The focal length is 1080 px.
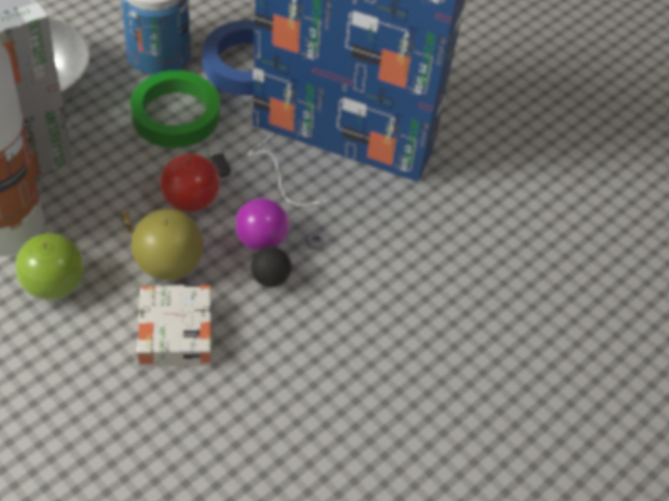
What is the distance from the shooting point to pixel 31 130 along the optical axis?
1.14 metres

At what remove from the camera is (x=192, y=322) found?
3.483ft

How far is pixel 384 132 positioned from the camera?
119.0cm

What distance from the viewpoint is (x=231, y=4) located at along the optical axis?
1.40 m

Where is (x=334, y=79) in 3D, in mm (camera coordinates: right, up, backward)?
(0, 184, -1157)

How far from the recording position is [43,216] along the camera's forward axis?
115.7cm

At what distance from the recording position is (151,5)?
3.988 feet

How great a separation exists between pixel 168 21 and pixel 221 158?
6.82 inches

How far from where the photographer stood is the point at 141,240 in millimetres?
1081

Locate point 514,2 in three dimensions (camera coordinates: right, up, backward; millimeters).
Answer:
(239, 330, -1436)

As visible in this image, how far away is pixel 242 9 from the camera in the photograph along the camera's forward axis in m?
1.39

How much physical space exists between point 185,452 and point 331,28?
0.45 meters

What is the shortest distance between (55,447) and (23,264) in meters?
0.18

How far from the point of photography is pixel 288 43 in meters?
1.14

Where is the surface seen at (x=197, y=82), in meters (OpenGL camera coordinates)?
(-0.162, 0.199, -1.269)
